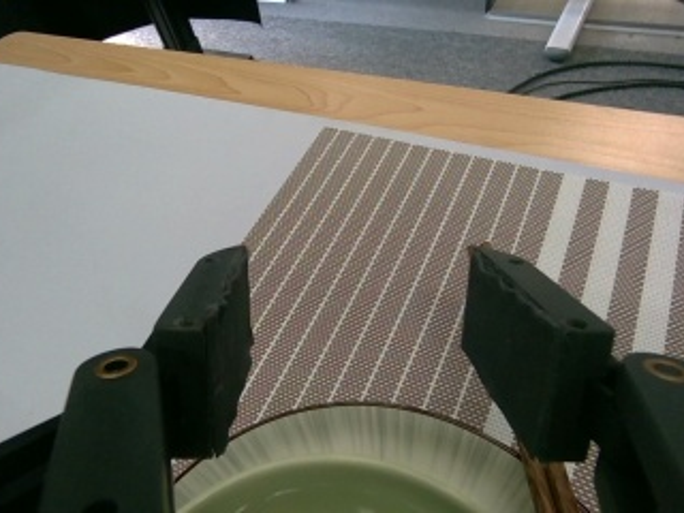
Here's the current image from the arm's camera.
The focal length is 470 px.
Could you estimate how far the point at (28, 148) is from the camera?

355 millimeters

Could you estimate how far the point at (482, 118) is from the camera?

327 millimeters

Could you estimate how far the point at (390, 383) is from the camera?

206 millimeters

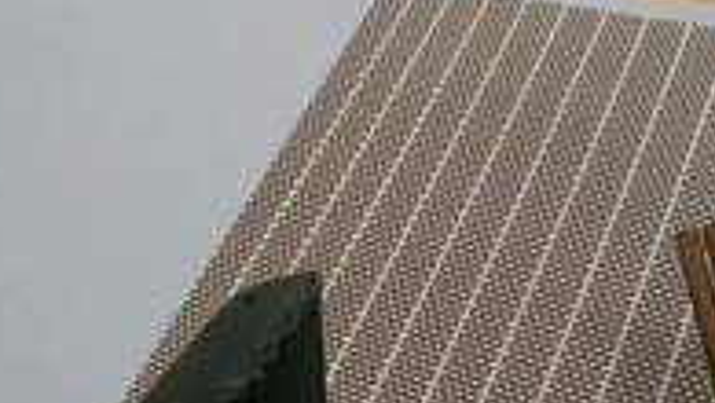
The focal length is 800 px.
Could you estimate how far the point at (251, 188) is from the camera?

241 millimeters

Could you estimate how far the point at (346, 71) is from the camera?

257 millimeters

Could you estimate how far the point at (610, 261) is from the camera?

190 millimeters

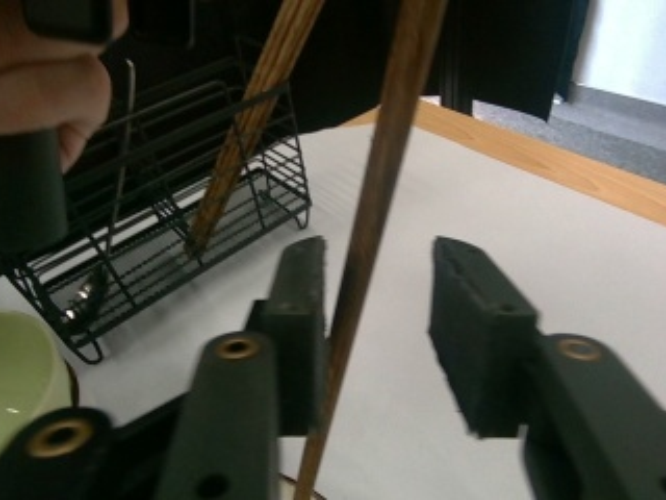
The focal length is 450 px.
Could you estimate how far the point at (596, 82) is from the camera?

1663 millimeters

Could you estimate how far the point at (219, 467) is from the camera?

50 millimeters

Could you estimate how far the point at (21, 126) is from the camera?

106 millimeters

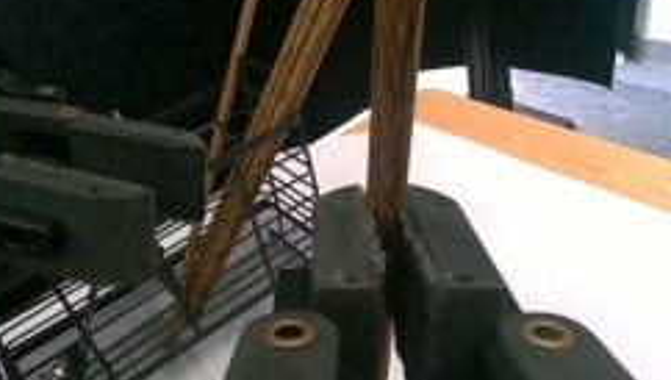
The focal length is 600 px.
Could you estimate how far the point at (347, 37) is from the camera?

1485 millimeters

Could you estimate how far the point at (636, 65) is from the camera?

1850 millimeters

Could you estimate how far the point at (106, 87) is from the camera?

1117 millimeters

